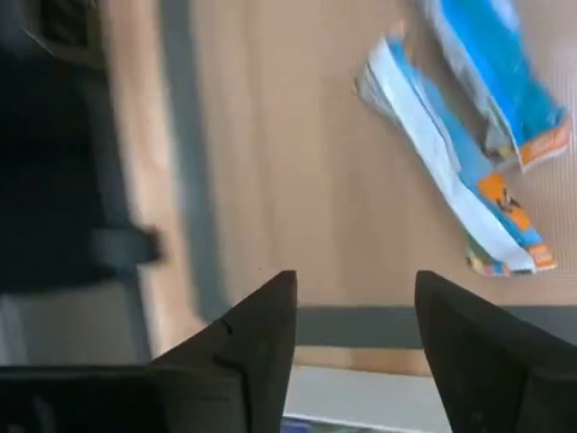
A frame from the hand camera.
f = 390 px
Looking at this photo, what's the depth of the spot at (280, 283) (inches)? 3.8 inches
What's the depth to the spot at (174, 244) (inches)? 10.7 inches
Determine the distance from the spot at (172, 202) to the spot at (406, 399). Report lengths in inches. 7.4 inches
Tell me how far into the scene the spot at (126, 217) sits, measured from the camera. Report lengths in inches. 11.2 inches
Report the depth value at the spot at (432, 242). Report lengths in inches. 8.1 inches
Which is nearer in depth, the spot at (406, 399) or the spot at (285, 143)? The spot at (406, 399)
